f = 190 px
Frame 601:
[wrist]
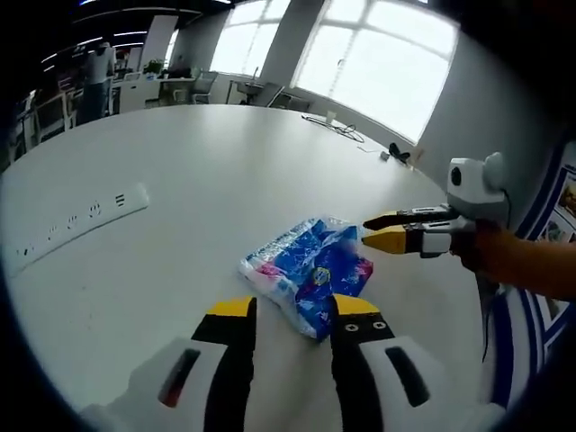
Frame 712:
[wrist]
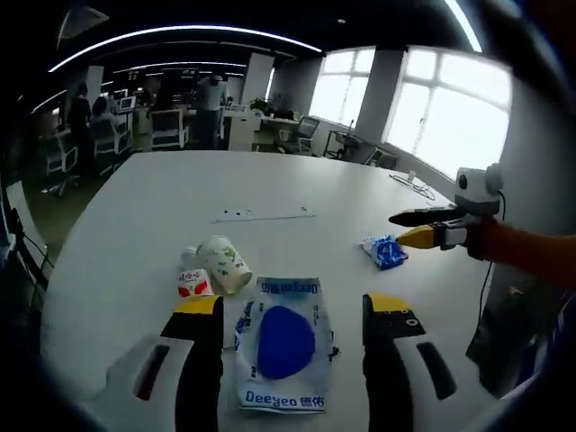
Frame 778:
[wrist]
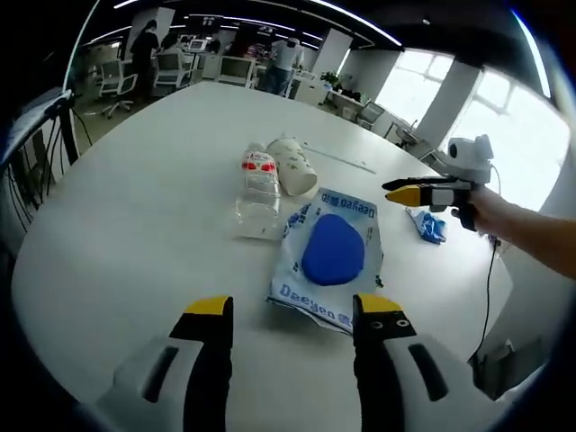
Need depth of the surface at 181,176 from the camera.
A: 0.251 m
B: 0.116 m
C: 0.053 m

A

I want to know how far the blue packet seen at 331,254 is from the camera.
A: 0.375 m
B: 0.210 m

B

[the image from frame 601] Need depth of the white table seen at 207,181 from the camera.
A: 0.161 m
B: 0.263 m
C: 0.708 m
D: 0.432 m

B

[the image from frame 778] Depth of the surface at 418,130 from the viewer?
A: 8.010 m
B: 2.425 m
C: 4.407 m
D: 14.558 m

B

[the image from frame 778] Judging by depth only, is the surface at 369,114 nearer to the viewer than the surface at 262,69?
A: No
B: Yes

A

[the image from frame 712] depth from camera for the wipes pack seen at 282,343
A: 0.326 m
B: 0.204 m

B

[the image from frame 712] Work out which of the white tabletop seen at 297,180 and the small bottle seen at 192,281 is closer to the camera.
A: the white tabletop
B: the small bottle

B

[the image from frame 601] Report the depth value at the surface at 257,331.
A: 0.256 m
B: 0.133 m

B

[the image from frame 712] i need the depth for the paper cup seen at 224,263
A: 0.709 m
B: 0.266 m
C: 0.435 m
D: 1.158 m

B

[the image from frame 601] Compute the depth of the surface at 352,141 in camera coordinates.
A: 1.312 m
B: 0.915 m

B

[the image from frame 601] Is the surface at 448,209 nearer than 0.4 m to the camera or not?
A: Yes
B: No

A

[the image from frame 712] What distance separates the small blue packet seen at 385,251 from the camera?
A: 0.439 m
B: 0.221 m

A

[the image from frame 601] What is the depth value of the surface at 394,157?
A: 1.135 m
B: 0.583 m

A

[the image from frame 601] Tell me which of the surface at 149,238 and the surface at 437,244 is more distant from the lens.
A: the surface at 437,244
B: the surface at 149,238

B

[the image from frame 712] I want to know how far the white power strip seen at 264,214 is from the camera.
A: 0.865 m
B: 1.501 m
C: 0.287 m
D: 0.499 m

D

